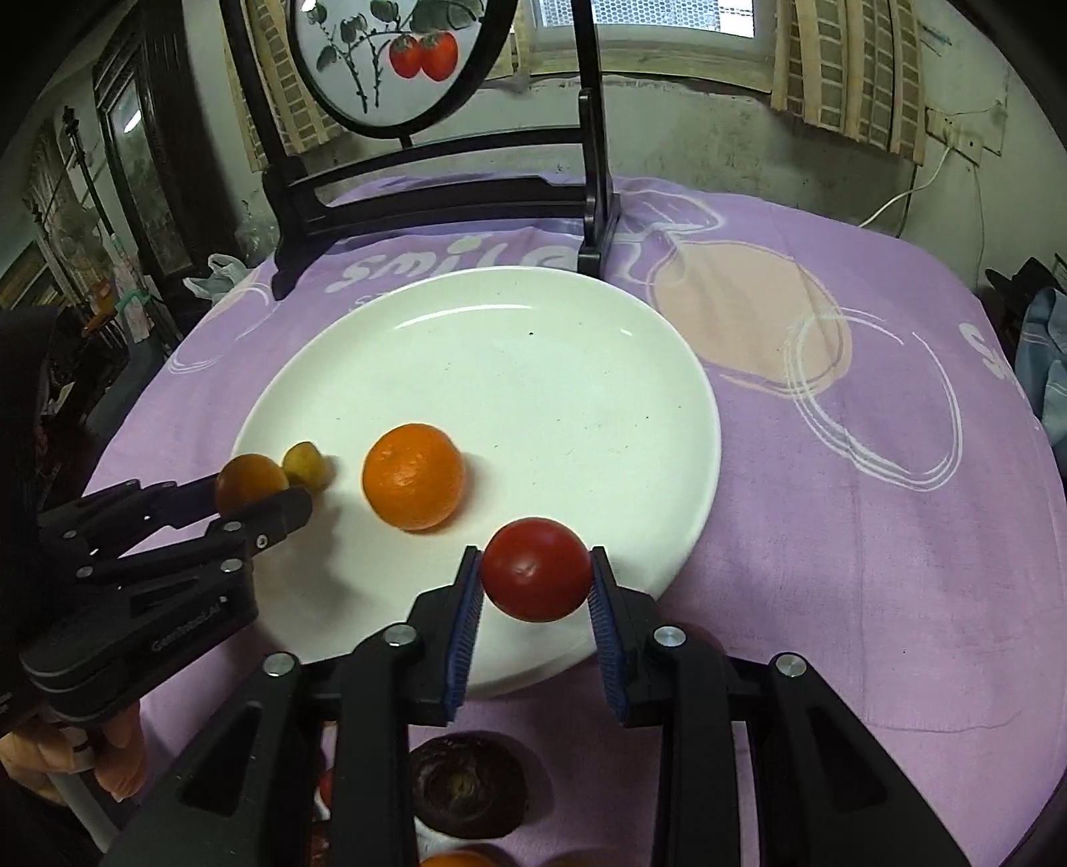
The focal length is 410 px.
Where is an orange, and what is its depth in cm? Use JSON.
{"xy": [413, 471], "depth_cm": 15.8}
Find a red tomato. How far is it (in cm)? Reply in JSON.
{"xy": [535, 564], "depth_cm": 10.2}
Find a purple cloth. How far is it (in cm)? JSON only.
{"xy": [887, 525], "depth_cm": 14.7}
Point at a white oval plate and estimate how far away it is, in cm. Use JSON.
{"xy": [579, 413], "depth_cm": 20.9}
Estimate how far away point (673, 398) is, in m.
0.189
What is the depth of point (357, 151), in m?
0.817
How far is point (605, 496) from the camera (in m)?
0.179
